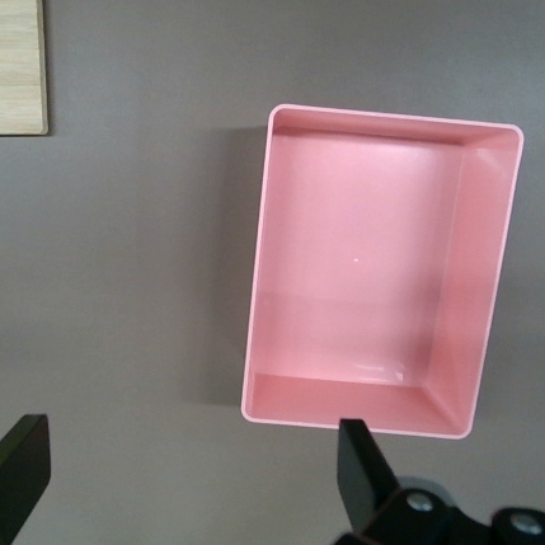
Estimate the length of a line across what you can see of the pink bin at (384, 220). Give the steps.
Actual size ≈ 25.7 cm
Edges: (255, 261), (496, 284)
Size in pixels = √((496 - 255)² + (284 - 261)²) = 242 px
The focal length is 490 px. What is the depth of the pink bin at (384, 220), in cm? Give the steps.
Distance from the camera = focal length × actual size / size in pixels = 490 × 25.7 / 242 = 52.0 cm
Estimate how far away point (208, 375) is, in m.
0.611
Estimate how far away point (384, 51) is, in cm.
54.6
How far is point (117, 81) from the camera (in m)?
0.556
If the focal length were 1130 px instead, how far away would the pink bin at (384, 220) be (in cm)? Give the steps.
Distance from the camera = focal length × actual size / size in pixels = 1130 × 25.7 / 242 = 120.0 cm
